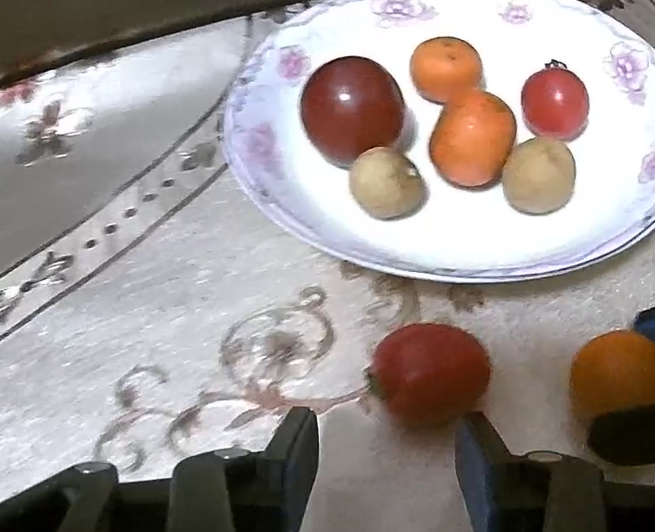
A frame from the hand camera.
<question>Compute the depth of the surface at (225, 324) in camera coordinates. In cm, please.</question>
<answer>Around 21.6 cm.</answer>
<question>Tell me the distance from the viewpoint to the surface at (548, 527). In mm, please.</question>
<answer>Somewhere near 79 mm.</answer>
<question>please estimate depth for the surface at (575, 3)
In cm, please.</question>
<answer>That's 26.3 cm.</answer>
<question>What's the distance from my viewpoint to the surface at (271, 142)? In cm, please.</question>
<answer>Its depth is about 24.2 cm.</answer>
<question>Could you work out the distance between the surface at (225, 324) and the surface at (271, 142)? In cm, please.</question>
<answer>roughly 7.3 cm</answer>
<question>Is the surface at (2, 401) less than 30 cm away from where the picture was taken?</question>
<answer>Yes</answer>
